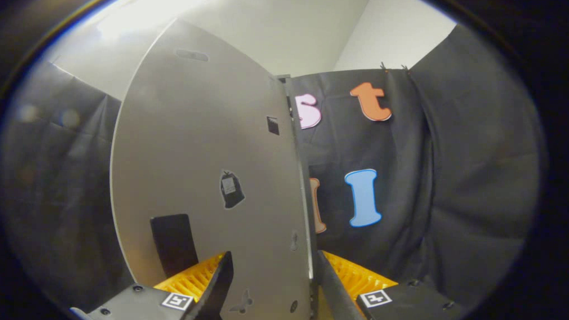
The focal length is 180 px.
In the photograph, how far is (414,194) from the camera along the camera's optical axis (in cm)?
73.4

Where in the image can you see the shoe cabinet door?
[206, 185]

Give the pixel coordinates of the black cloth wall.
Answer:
[452,185]

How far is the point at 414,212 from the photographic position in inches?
28.62

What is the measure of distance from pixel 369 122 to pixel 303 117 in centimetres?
36.6

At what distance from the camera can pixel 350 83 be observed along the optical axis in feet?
3.151

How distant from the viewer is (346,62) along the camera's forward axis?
184.9 cm

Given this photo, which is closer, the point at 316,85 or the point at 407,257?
the point at 407,257

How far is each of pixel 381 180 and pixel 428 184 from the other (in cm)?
27.7

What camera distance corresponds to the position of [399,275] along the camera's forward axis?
66.6cm

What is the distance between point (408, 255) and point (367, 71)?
126.0 cm

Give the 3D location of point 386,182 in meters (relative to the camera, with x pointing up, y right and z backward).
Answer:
(-0.114, 0.515, -0.811)

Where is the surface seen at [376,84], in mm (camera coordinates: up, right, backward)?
(535, 543, -908)

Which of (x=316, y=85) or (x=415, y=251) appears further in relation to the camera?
(x=316, y=85)

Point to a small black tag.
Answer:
(231,189)

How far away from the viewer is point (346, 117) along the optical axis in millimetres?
936

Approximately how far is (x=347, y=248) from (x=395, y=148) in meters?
0.648

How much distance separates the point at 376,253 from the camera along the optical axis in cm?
75.0

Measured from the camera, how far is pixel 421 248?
0.664 m
